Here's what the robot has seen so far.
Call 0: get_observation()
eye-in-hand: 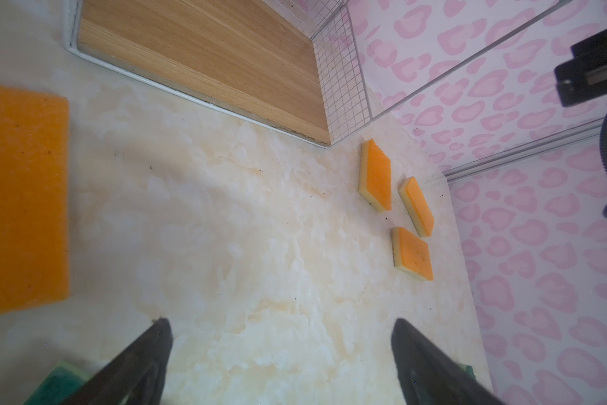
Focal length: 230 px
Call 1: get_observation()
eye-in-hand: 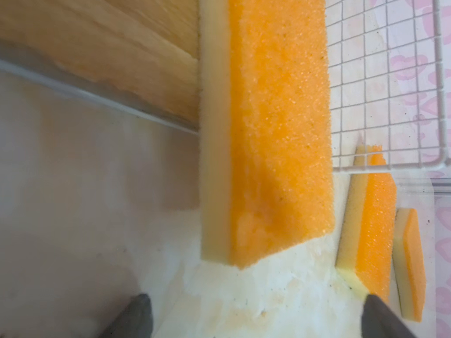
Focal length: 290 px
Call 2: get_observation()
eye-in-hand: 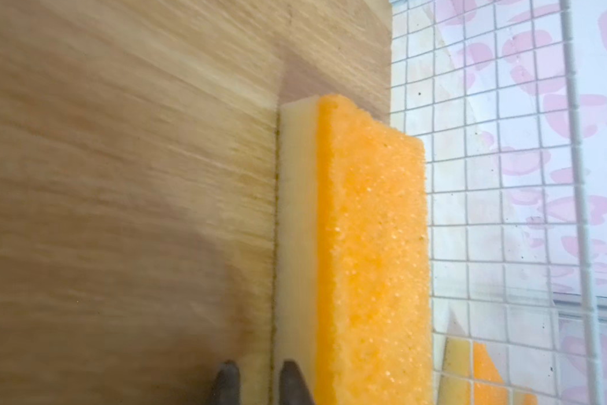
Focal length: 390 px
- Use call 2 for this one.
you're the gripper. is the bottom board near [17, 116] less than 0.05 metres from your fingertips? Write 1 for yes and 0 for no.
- 0
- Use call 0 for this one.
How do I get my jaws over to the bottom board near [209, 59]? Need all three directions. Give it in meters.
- left 0.069 metres, up 0.106 metres, forward 0.212 metres
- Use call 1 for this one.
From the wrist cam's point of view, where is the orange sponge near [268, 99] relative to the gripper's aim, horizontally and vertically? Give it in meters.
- right 0.006 metres, up 0.054 metres
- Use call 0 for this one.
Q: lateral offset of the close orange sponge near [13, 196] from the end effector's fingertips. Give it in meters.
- left 0.140 metres
